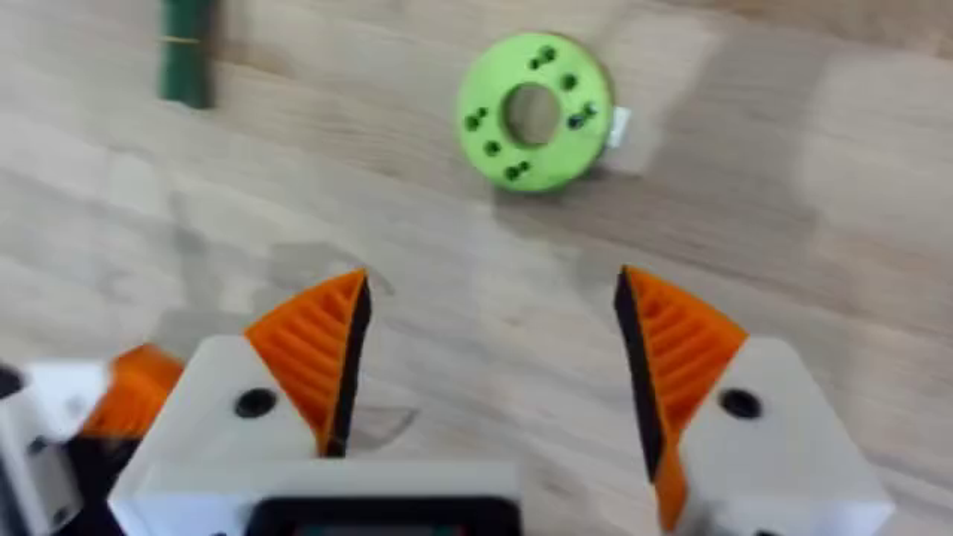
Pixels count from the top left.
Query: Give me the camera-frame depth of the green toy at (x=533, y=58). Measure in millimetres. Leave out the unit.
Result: 302
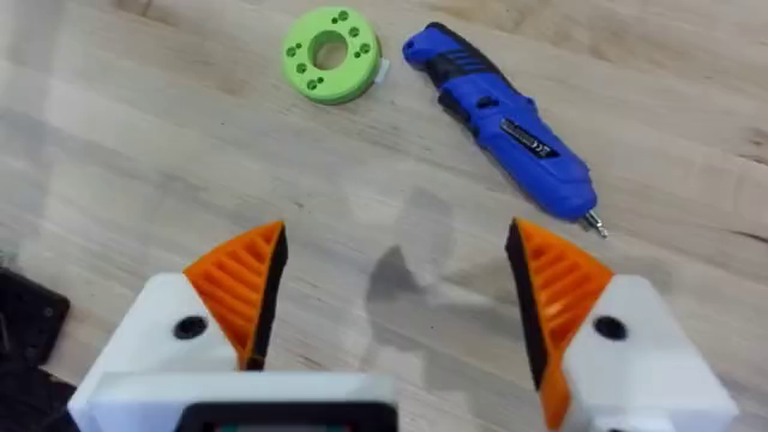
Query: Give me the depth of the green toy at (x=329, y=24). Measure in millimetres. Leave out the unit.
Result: 398
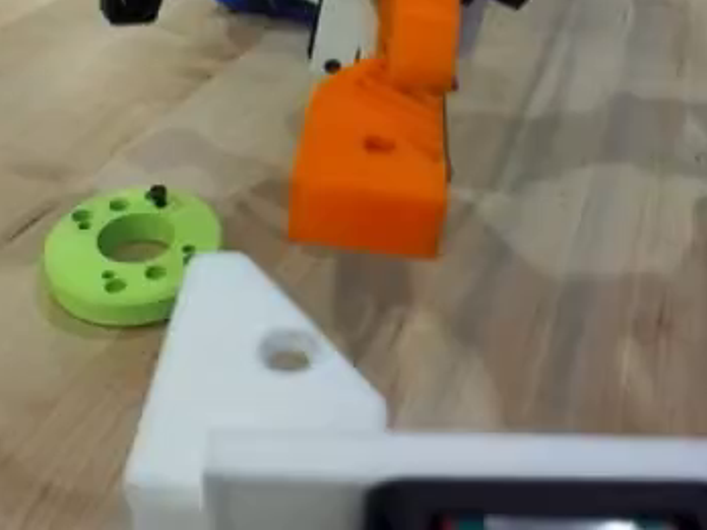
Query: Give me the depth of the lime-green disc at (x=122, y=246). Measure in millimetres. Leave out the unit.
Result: 394
